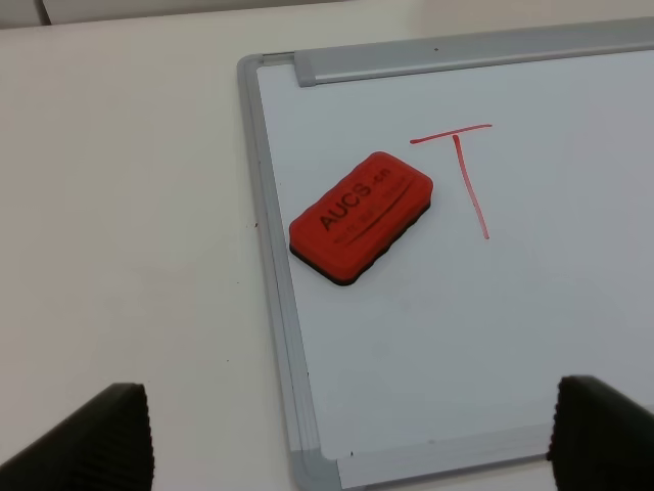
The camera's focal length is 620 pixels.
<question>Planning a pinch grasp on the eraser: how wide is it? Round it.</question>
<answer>Around 6 cm.</answer>
